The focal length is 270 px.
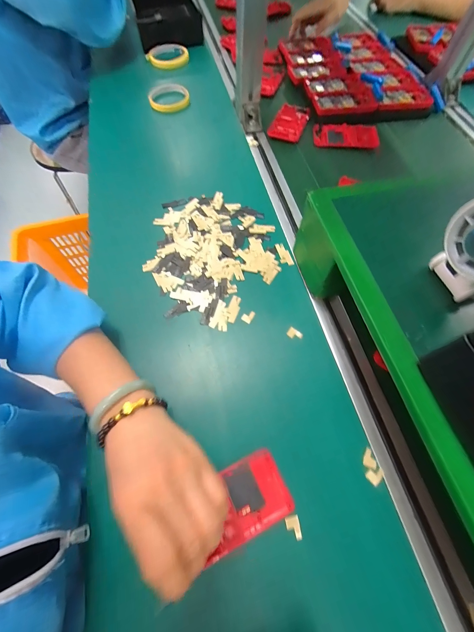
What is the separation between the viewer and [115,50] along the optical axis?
603 mm

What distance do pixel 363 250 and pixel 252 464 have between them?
270 mm

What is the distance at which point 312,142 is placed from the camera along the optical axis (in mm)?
519

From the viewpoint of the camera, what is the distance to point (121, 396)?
0.234 meters

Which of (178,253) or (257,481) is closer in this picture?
(257,481)

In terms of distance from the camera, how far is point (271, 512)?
26.1 cm

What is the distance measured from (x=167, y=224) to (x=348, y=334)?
326 mm

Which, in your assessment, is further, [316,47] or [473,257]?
[316,47]

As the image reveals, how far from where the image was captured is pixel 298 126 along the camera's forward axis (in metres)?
0.532

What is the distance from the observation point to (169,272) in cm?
39.4

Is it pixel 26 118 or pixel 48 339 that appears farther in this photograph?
pixel 26 118

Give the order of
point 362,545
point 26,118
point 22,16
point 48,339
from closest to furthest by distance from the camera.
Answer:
point 48,339 < point 362,545 < point 22,16 < point 26,118

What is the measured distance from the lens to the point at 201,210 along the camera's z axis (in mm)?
445

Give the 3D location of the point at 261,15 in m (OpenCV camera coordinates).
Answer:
(0.038, -0.475, 0.427)

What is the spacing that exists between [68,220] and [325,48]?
841 mm

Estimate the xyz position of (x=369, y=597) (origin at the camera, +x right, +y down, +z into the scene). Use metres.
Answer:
(0.150, 0.318, 0.306)

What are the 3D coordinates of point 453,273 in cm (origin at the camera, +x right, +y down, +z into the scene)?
(19.6, -3.9, 24.6)

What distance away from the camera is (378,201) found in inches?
12.29

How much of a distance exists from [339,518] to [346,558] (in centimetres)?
4.1

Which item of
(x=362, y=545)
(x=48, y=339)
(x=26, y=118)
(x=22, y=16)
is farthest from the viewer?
(x=26, y=118)

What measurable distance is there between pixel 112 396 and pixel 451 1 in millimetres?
1309

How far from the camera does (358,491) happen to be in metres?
0.377

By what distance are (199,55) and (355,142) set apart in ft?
1.384
